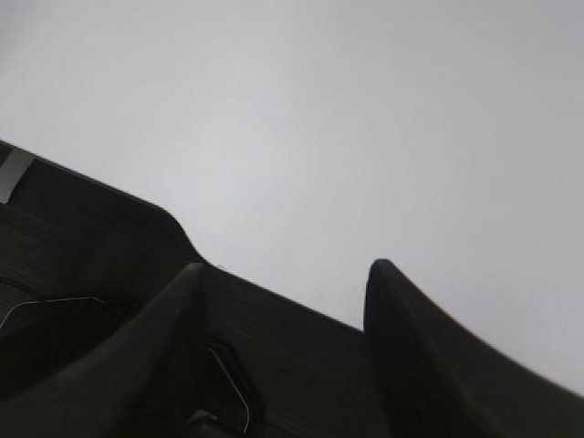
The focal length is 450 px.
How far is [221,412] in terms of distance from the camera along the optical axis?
0.850m

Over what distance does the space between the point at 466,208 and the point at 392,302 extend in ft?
0.838

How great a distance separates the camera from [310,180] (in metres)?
0.335

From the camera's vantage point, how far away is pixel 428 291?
310 millimetres

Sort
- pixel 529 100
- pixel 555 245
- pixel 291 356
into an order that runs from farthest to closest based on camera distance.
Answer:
pixel 291 356 > pixel 529 100 > pixel 555 245

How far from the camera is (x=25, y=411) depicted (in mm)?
61

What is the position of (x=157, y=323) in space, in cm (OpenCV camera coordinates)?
(-2.6, 2.3, 8.7)

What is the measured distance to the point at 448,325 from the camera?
3.39 inches

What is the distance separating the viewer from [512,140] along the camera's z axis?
1.129ft

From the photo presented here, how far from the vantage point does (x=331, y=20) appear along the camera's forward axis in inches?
14.96

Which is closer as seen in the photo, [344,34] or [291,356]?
[344,34]

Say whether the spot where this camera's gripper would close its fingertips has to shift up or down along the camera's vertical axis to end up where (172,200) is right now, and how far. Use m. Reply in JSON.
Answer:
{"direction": "up", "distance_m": 0.027}

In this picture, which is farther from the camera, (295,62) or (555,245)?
(295,62)

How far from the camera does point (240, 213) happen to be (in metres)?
0.328

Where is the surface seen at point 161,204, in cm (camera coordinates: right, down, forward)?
(-9.8, 0.2, 33.1)

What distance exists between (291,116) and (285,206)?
75mm

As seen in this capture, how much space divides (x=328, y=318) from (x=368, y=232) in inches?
2.62

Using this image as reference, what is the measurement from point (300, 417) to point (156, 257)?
47.4 cm

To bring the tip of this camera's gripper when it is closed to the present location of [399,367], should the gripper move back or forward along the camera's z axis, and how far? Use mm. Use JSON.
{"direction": "back", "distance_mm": 28}

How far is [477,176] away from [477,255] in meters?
0.060

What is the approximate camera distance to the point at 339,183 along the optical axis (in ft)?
1.097

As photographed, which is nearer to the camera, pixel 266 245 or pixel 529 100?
pixel 266 245

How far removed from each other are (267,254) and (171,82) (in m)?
0.162

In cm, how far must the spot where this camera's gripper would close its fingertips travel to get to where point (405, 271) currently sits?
21.0

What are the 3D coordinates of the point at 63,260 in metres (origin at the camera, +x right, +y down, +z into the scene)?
(-0.532, 0.135, 1.041)

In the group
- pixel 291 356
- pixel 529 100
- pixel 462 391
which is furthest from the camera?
pixel 291 356

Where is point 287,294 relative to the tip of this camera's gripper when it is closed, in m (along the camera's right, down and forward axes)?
(-0.003, 0.039, 0.189)
